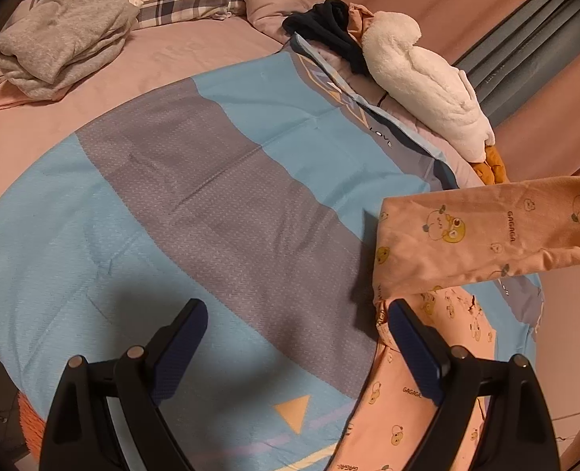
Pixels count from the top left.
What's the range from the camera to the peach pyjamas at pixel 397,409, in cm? Somewhere near 18.9 centimeters.
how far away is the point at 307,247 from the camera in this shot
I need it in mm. The camera is 240 millimeters from the point at 307,247.
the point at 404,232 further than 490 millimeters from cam nope
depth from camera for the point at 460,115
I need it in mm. 439 millimeters, roughly.
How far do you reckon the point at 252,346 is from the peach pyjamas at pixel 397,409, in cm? Best guess: 17.4 centimeters.
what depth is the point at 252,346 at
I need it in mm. Depth: 169 millimeters.
